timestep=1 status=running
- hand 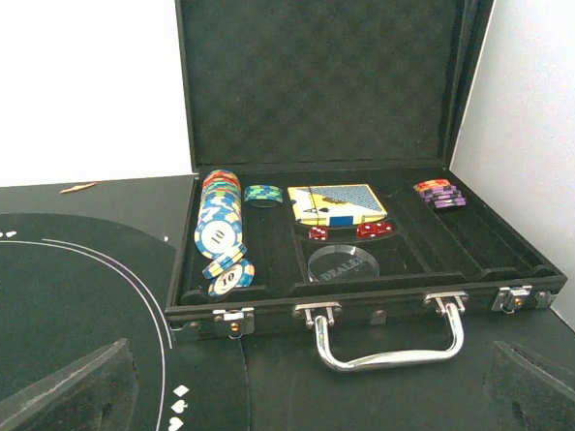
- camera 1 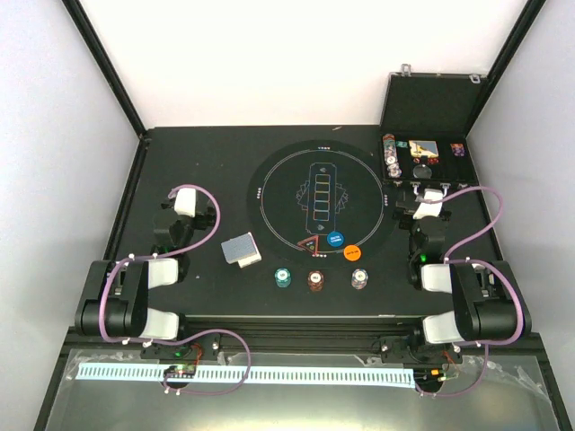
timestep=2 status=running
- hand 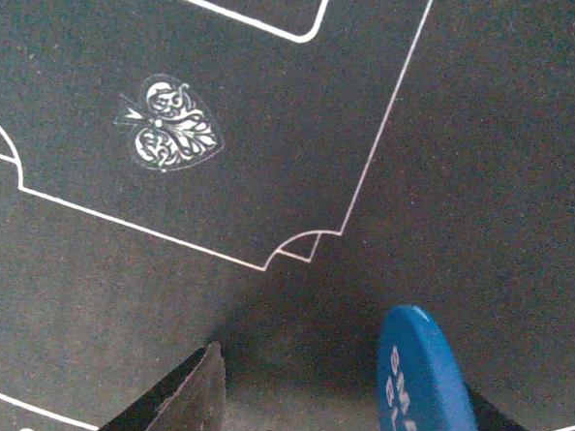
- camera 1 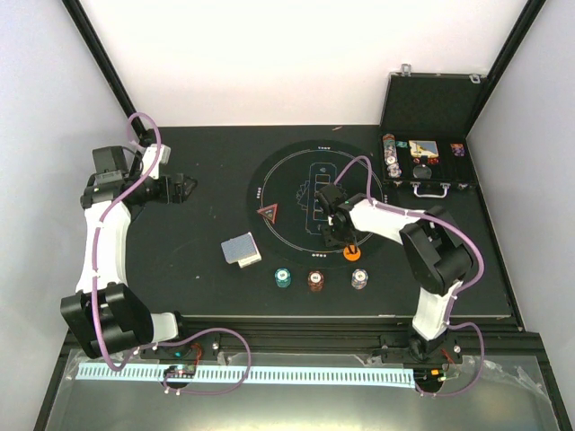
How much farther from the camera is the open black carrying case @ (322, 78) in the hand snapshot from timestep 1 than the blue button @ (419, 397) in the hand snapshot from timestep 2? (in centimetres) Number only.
32.9
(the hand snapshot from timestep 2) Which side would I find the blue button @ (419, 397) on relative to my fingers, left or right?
right
